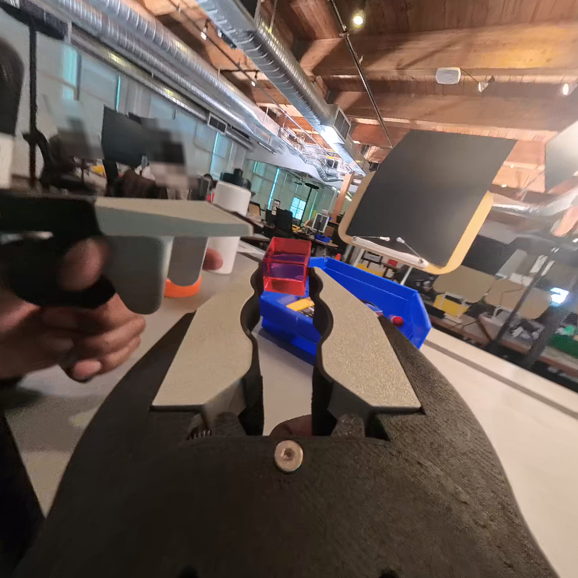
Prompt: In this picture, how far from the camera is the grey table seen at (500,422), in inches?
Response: about 12.9 inches

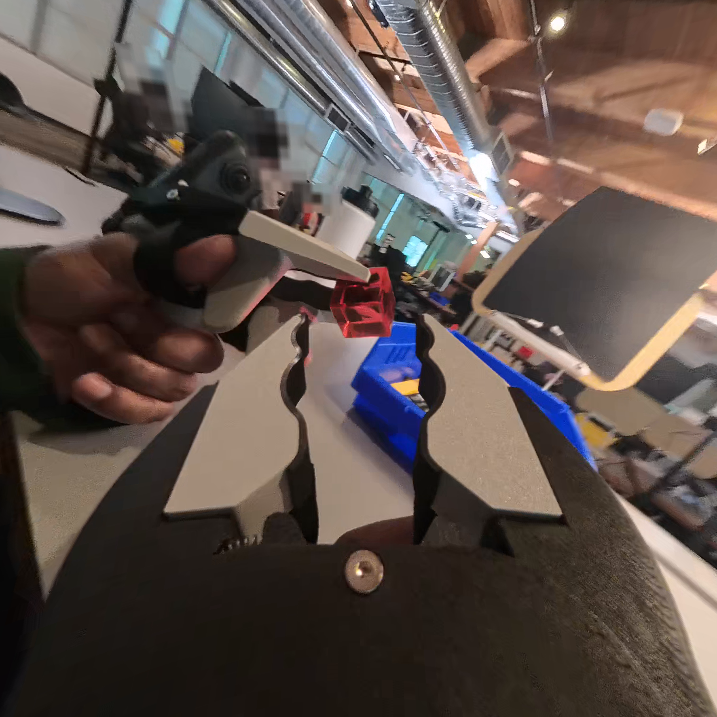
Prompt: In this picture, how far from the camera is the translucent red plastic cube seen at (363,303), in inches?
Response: about 5.7 inches

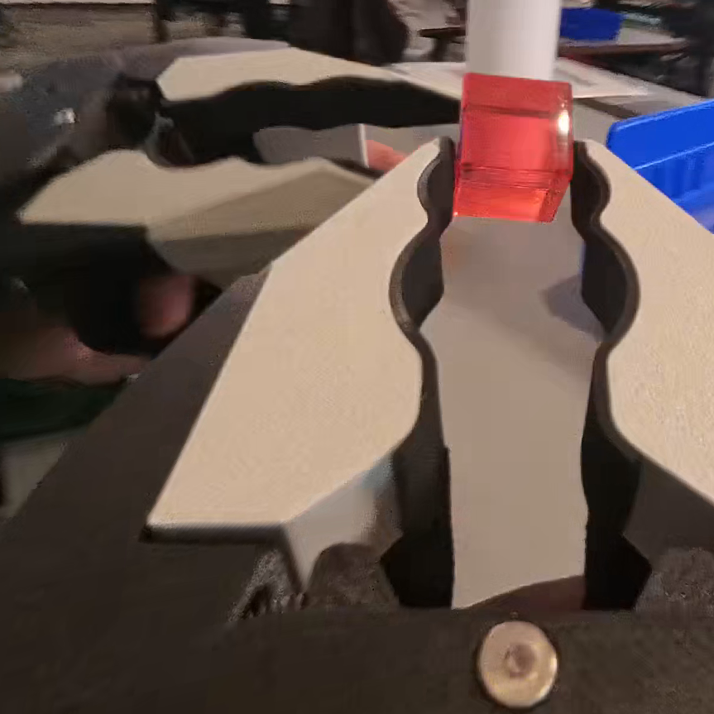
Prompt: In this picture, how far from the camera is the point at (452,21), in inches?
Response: about 89.7 inches

